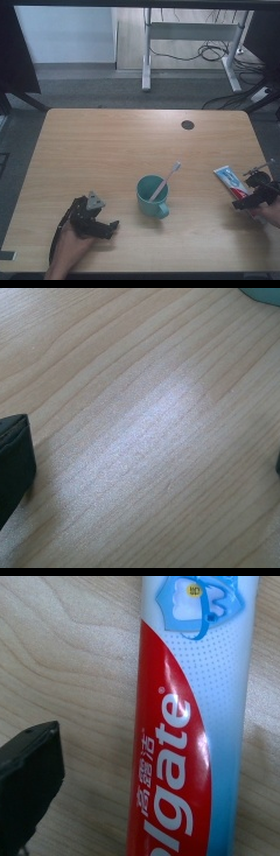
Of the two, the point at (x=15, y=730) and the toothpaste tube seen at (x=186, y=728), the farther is the point at (x=15, y=730).
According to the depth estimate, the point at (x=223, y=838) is 8.0 centimetres from the camera.
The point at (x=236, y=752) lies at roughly 8.4 centimetres from the camera.
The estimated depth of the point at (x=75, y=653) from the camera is 11.7 centimetres.
